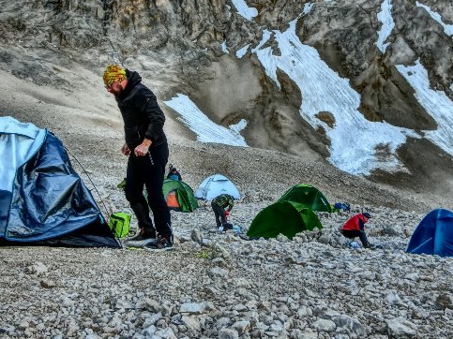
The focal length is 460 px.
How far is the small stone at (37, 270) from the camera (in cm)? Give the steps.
Edges: (25, 267), (47, 272)
Actual span ≈ 23.4 cm
Span in pixels = sqrt((47 - 25)^2 + (272 - 267)^2) = 23 px
Depth = focal length * actual span / span in pixels = 460 * 23.4 / 23 = 468.0 cm
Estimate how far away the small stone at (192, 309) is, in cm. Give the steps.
Edges: (179, 307), (204, 308)
Actual span ≈ 20.8 cm
Span in pixels = sqrt((204 - 179)^2 + (308 - 307)^2) = 25 px
Depth = focal length * actual span / span in pixels = 460 * 20.8 / 25 = 382.7 cm
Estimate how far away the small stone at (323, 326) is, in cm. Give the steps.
Edges: (313, 324), (336, 327)
Actual span ≈ 18.0 cm
Span in pixels = sqrt((336 - 313)^2 + (327 - 324)^2) = 23 px
Depth = focal length * actual span / span in pixels = 460 * 18.0 / 23 = 360.0 cm
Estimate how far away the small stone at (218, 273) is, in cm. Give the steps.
Edges: (207, 272), (228, 272)
Actual span ≈ 22.2 cm
Span in pixels = 228 - 207 = 21 px
Depth = focal length * actual span / span in pixels = 460 * 22.2 / 21 = 486.3 cm
